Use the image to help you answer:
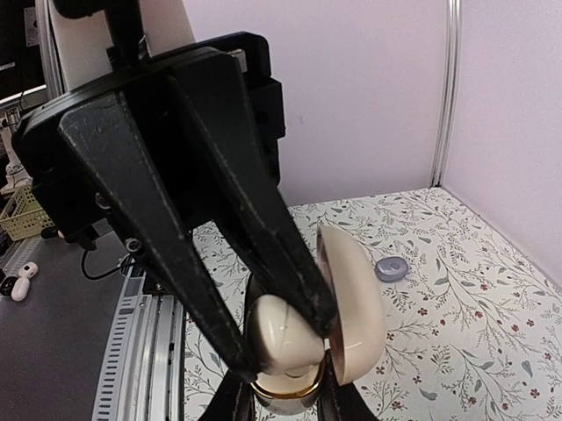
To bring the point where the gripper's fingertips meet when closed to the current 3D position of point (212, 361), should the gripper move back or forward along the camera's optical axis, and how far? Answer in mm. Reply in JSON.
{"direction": "forward", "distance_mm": 286}

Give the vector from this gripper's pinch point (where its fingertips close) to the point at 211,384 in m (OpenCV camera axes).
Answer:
(-0.096, 0.184, 0.254)

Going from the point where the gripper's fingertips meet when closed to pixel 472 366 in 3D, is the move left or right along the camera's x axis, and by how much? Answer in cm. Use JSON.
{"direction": "right", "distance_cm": 27.5}

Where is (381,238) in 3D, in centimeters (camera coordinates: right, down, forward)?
(21.4, 6.3, 61.8)

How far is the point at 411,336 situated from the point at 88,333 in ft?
1.72

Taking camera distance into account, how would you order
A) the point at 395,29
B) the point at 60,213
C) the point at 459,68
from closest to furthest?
the point at 60,213 < the point at 395,29 < the point at 459,68

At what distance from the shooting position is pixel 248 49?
0.11m

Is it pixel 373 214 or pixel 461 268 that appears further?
pixel 373 214

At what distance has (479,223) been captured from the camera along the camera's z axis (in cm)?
63.7

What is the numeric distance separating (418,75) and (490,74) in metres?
0.20

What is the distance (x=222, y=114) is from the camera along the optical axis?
69 millimetres

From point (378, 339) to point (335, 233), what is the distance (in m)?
0.04

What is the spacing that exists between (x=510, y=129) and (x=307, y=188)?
0.55 metres

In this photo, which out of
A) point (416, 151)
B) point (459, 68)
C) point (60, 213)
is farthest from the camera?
point (416, 151)

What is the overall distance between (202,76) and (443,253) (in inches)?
24.20

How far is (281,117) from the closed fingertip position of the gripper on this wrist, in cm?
9.8

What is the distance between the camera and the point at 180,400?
1.059 ft

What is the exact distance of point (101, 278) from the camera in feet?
1.72

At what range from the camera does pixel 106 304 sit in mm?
466

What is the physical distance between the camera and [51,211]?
8.4cm

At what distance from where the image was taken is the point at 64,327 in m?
0.41

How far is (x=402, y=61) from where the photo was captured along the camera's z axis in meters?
0.67

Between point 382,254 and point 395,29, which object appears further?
point 395,29

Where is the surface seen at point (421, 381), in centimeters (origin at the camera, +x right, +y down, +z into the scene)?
(18.8, 23.4, 32.8)

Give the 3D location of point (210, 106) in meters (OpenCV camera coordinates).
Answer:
(-0.018, -0.025, 0.069)

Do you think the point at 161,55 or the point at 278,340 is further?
the point at 161,55

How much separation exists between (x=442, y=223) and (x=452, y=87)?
1.294 ft
